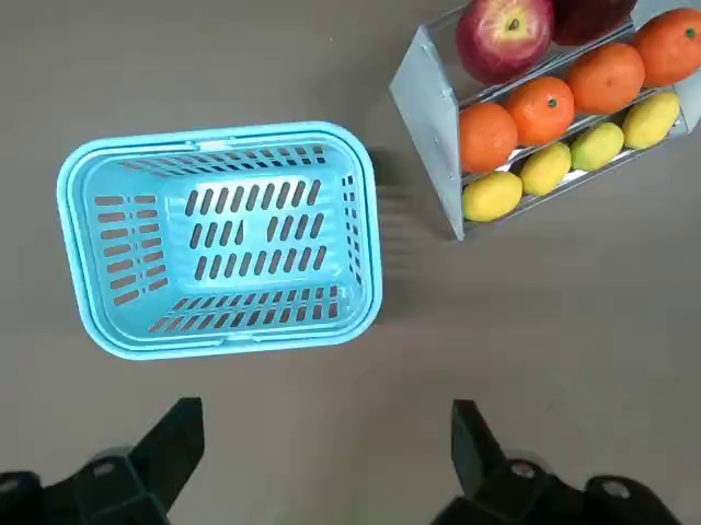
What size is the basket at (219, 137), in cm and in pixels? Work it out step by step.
True size ≈ 31.9 cm
Edge pixels: (67, 253), (377, 228)
Apparent size = √((377 − 67)² + (253 − 228)²) = 311 px
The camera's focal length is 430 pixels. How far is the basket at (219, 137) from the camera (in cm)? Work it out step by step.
Distance from the camera = focal length × true size ÷ apparent size = 430 × 31.9 ÷ 311 = 44.1 cm
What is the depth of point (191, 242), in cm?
61.5
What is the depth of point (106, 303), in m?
0.46
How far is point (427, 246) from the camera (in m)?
0.62
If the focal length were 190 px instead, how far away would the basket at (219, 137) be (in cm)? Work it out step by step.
Distance from the camera = focal length × true size ÷ apparent size = 190 × 31.9 ÷ 311 = 19.5 cm
